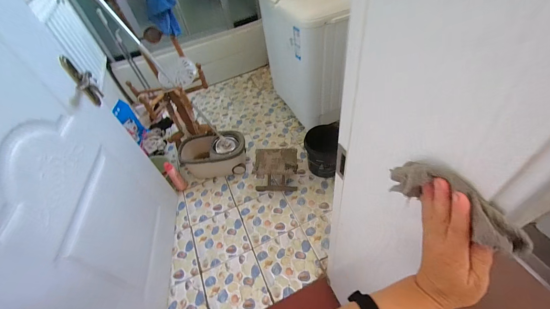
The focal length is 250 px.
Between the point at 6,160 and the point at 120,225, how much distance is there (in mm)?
508

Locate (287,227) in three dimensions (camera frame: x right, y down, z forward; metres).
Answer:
(0.073, 0.420, 1.441)

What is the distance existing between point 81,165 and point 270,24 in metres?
1.332

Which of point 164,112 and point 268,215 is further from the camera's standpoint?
point 164,112

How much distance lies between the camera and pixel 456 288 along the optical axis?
28.2 cm

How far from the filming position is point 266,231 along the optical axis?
4.721 feet

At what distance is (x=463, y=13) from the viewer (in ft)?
2.217

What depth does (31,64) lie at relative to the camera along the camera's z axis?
0.776 metres

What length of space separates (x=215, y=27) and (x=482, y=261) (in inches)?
95.58

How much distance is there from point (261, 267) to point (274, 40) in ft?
4.686

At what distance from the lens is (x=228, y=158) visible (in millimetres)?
1611

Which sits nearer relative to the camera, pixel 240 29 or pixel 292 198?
pixel 292 198

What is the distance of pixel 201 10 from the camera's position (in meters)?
2.060

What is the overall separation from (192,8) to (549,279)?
241.1 centimetres

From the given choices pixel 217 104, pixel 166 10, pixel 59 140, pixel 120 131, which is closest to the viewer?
pixel 59 140

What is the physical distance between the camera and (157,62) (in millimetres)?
1430

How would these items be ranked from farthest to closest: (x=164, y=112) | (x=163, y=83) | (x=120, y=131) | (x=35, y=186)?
1. (x=164, y=112)
2. (x=163, y=83)
3. (x=120, y=131)
4. (x=35, y=186)

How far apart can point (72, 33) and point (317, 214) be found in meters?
1.817

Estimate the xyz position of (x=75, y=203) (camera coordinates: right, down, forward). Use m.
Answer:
(-0.656, 0.161, 0.821)

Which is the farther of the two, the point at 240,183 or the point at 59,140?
the point at 240,183

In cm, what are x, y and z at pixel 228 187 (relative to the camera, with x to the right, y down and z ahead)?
(-31.5, 22.0, 167.4)

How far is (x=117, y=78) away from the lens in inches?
82.33

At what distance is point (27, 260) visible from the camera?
659 millimetres
